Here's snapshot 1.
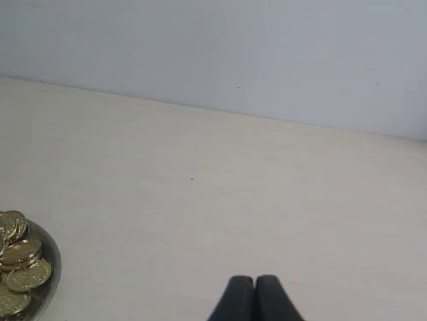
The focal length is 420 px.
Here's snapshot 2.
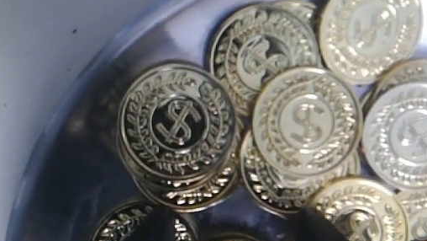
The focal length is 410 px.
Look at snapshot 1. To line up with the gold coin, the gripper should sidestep left.
